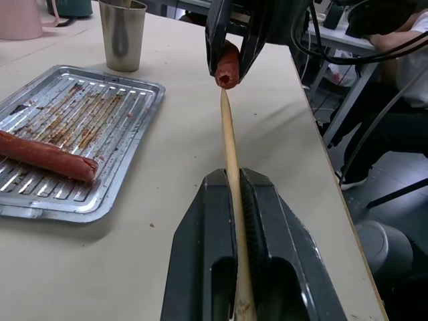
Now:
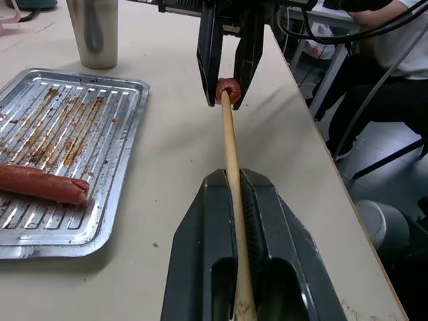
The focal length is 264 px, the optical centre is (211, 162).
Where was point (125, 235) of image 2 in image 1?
[125, 213]
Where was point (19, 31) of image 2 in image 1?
[56, 34]
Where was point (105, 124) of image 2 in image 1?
[120, 118]
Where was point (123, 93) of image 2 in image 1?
[140, 93]
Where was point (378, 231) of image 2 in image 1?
[379, 251]
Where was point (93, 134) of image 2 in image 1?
[108, 125]
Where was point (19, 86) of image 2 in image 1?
[49, 79]
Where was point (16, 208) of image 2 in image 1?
[32, 178]
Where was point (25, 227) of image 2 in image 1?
[38, 195]
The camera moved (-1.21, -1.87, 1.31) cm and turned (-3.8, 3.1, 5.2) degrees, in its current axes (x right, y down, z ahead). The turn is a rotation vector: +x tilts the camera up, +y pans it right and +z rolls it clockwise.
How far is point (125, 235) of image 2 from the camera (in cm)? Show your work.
In image 1: (125, 213)
Lens distortion: small
Without the rotation = (125, 213) rotated by (3.8, -3.1, -5.2) degrees = (114, 204)
Disparity in y = 204 - 235 = -31 px
Pixels from centre = 204 - 162 = 42 px
Depth = (focal length × move down - pixels from centre × move ahead) / disparity = (264 × (-1.87) - 42 × 1.31) / (-31) = (-493.68 - 55.02) / (-31) = -548.7 / (-31) = 17.7 cm
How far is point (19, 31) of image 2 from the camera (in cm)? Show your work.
In image 1: (56, 34)
Lens distortion: small
Without the rotation = (56, 34) rotated by (3.8, -3.1, -5.2) degrees = (18, 23)
Disparity in y = 23 - 31 = -8 px, too small to triangulate
Estimated depth ≈ 40.8 cm
